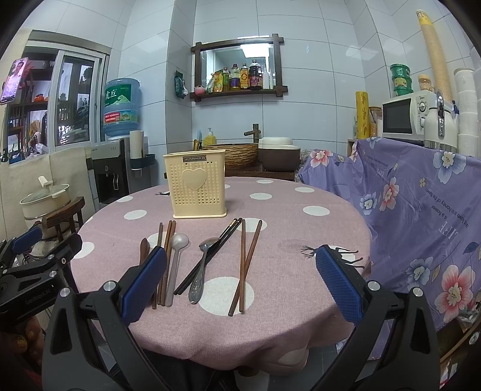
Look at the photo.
Measured side to side, is the cream perforated utensil holder seen at 198,186 larger than 10 inches?
Options: Yes | No
No
the pale translucent spoon seen at 176,259 vs the cream perforated utensil holder seen at 198,186, which is further away
Options: the pale translucent spoon | the cream perforated utensil holder
the cream perforated utensil holder
Which object lies further away from the lens, the metal spoon seen at 201,268 or the round counter seen at 325,229?
Options: the round counter | the metal spoon
the round counter
How far is the pale translucent spoon seen at 176,259 away from the round counter seen at 325,229?
Options: 11.6 inches | 18.4 inches | 29.3 inches
11.6 inches
